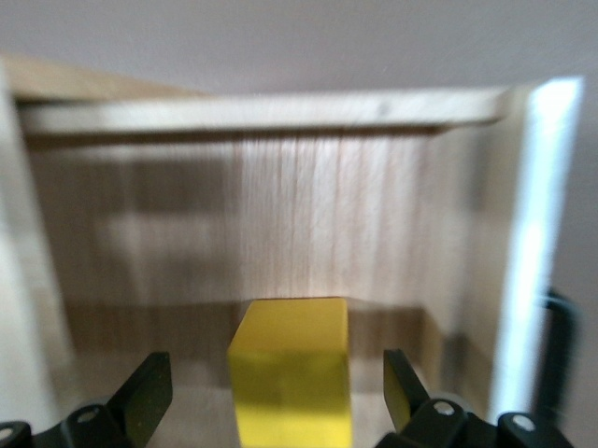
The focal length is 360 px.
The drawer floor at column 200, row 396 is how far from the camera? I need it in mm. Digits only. 214
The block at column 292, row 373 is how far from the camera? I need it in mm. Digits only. 152
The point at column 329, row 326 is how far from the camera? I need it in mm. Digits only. 167
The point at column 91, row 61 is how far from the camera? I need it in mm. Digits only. 294
